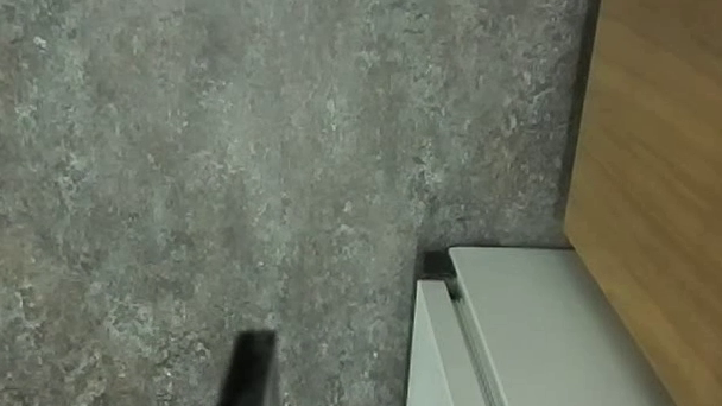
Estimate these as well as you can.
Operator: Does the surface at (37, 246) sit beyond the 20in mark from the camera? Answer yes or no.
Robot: yes
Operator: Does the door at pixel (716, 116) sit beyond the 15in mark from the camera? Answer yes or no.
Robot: yes
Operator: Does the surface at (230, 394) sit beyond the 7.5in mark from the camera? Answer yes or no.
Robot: no
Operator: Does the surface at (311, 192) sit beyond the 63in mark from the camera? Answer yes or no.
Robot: no
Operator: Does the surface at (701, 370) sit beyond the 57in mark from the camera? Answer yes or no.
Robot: no
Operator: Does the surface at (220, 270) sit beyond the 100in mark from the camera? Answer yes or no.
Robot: no
